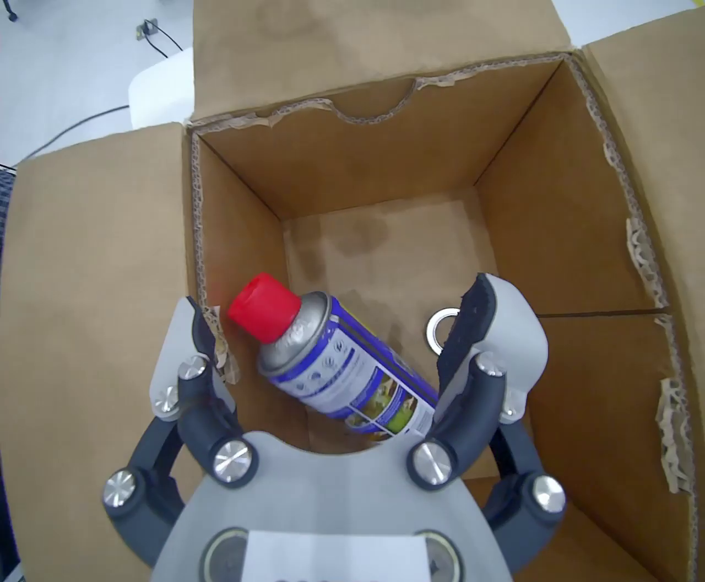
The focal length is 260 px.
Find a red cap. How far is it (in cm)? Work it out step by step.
Location: (264, 300)
Edges: (246, 331), (283, 285)
Apparent size = √((283 - 246)² + (331 - 285)²) = 59 px
Real size ≈ 3.2 cm
Depth = focal length × real size / apparent size = 260 × 3.2 / 59 = 14.1 cm
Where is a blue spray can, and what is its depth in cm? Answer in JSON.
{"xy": [341, 364], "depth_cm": 13.7}
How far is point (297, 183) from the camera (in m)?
0.219
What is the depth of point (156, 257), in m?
0.134
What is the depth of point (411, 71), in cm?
13.5
